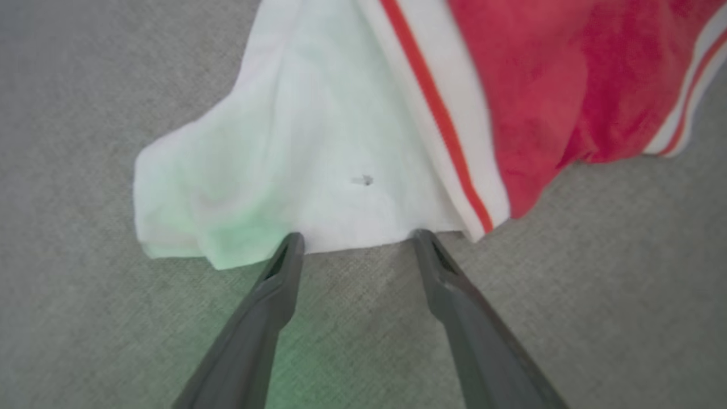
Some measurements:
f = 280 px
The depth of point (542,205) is 9.4 centimeters.
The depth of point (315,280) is 9.8 centimeters.
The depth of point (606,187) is 9.3 centimeters.
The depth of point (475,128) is 8.6 centimeters.
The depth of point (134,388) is 10.2 centimeters.
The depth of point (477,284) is 9.4 centimeters.
